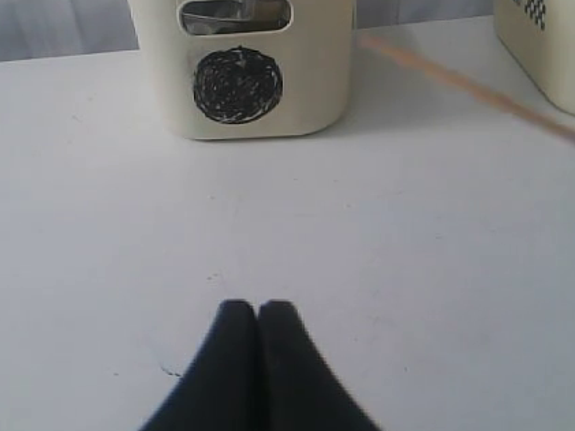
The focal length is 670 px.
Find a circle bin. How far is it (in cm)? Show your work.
Location: (245, 40)
Edges: (133, 20), (352, 7)
Span in pixels = √((352 - 133)² + (20 - 7)²) = 219 px
Actual span ≈ 15.7 cm
Distance from the camera = focal length × actual span / span in pixels = 670 × 15.7 / 219 = 48.0 cm
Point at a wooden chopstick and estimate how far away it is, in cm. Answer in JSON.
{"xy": [400, 56], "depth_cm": 64.5}
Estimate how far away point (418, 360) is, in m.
0.327
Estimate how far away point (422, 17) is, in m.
0.773
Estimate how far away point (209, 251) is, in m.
0.416
